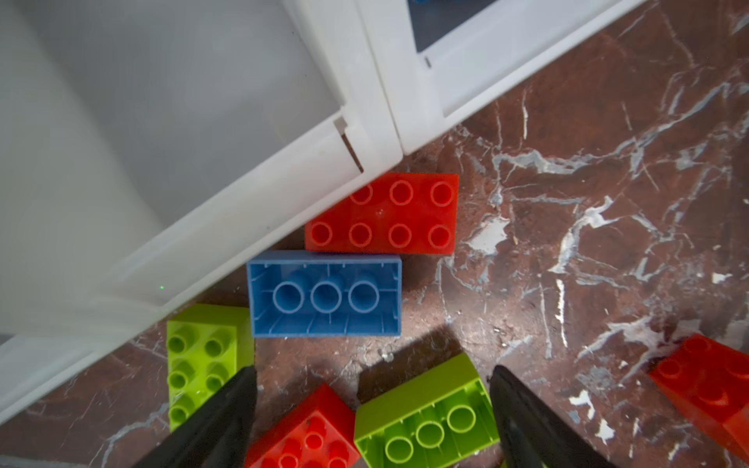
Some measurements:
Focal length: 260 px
Seen from the camera, does reaching the red brick at pixel (x=303, y=433) from its right put the hand between the upturned green brick at pixel (x=425, y=417) and the red brick at pixel (x=303, y=433)?
Answer: Yes.
If a person looks straight into the lens, is the upturned green brick at pixel (x=425, y=417) on their left side relative to the red brick at pixel (x=303, y=433)?
Answer: Yes.
If the picture loses rows of pixels from its top, does the upturned blue brick at pixel (x=323, y=293) outlast the red brick at pixel (x=303, y=433)?
Answer: No.
